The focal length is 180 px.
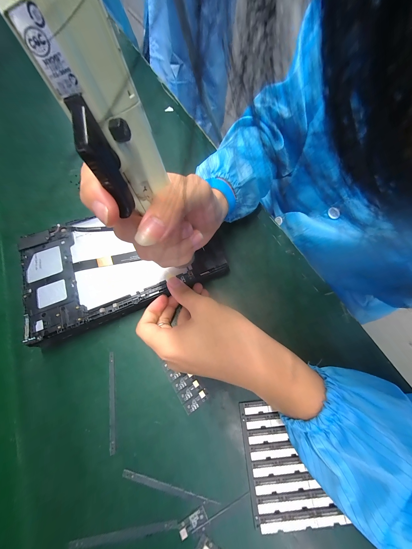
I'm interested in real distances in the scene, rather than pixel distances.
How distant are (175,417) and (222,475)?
6.7cm

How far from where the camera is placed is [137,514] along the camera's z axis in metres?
0.164

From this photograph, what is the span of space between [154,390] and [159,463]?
0.062m

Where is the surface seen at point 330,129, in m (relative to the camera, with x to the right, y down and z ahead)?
(0.167, -0.196, 0.243)

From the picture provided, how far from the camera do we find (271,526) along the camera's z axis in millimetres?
159

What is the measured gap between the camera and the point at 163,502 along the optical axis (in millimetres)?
166

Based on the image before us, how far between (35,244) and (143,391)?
236mm

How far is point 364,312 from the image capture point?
0.380 meters

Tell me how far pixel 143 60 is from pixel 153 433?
857 millimetres

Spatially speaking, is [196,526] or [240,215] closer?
[196,526]

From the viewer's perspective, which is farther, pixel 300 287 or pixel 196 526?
pixel 300 287

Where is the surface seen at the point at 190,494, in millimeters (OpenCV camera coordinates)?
(-15, 204, 168)

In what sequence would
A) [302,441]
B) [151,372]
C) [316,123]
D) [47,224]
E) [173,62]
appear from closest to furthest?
[302,441] → [151,372] → [316,123] → [47,224] → [173,62]

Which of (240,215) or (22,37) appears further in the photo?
(240,215)

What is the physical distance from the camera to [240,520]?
6.37 inches

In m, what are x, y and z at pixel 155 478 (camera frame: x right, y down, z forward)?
(-0.048, 0.195, 0.173)

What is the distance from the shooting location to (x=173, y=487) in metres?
0.171

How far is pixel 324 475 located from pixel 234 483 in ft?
0.300

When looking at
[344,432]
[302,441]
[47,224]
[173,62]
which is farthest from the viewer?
[173,62]

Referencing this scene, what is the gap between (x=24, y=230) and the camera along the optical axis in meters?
0.282

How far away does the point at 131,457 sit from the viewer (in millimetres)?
178

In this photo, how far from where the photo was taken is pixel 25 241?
0.794 ft

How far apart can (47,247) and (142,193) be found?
0.690ft
